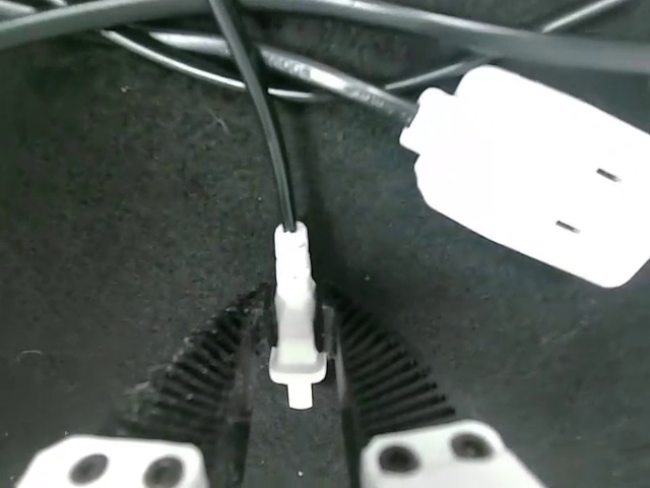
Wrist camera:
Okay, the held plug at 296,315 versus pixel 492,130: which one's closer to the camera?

Pixel 492,130.

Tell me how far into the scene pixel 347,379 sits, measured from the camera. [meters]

It's 0.095 m away.

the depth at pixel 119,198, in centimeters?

Maybe 11.7 cm.

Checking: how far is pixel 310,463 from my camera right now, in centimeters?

It's about 16.6 cm away.

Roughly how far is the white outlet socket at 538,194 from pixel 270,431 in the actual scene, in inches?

Roughly 4.6 in.

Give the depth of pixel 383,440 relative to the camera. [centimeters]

About 7.8 cm.

